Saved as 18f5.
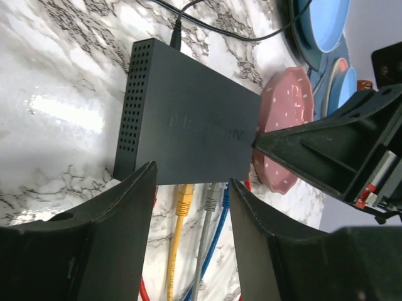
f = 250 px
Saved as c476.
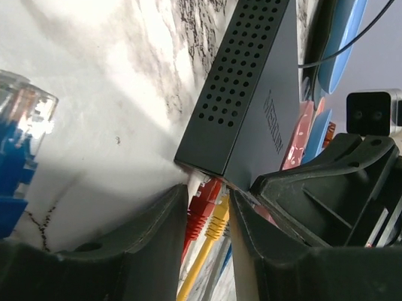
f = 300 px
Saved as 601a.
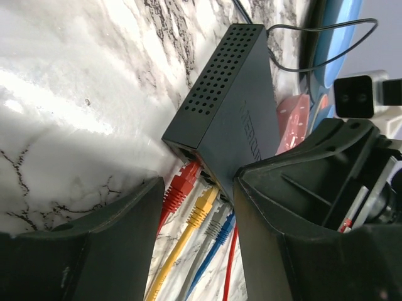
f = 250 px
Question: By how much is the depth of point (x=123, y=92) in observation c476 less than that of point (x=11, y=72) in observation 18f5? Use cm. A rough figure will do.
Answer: 3 cm

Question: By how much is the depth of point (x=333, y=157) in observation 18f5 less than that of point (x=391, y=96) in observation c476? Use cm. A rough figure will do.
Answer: 4 cm

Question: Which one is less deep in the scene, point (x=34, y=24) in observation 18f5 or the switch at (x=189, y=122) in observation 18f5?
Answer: point (x=34, y=24) in observation 18f5

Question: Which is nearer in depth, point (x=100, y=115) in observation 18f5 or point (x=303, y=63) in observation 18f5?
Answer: point (x=100, y=115) in observation 18f5

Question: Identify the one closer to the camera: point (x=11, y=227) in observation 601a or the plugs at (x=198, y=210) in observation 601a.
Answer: point (x=11, y=227) in observation 601a

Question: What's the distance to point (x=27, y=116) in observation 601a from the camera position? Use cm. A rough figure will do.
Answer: 8 cm

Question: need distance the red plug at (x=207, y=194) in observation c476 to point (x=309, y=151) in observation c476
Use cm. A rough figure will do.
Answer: 49 cm

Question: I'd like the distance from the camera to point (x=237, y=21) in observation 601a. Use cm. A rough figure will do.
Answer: 18 cm

